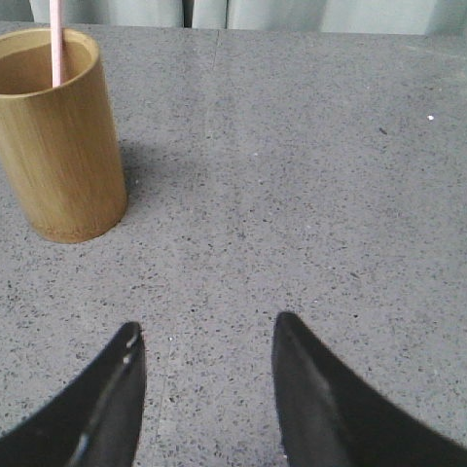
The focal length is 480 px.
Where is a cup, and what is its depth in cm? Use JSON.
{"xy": [53, 138], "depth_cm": 28.5}
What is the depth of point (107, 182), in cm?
33.6
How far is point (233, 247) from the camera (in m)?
0.35
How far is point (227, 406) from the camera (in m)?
0.28
